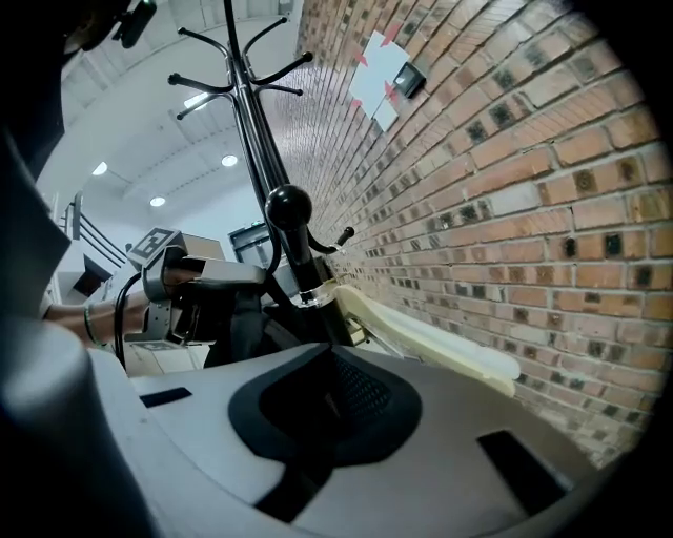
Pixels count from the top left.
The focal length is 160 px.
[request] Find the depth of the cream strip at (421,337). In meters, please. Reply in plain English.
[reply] The z-distance from the camera to the cream strip at (421,337) is 0.167 m.
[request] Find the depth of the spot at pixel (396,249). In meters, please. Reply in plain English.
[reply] The z-distance from the camera to the spot at pixel (396,249) is 0.703 m.
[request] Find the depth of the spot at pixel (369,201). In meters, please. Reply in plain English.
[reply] The z-distance from the camera to the spot at pixel (369,201) is 0.746 m.
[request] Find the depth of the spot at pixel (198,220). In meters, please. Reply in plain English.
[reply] The z-distance from the camera to the spot at pixel (198,220) is 4.640 m.
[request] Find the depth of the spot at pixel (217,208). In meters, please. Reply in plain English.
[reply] The z-distance from the camera to the spot at pixel (217,208) is 4.803 m.
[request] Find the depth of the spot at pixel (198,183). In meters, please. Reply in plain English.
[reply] The z-distance from the camera to the spot at pixel (198,183) is 4.458 m.
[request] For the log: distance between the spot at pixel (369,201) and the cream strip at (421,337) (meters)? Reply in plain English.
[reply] The segment joining the spot at pixel (369,201) and the cream strip at (421,337) has a length of 0.717 m.
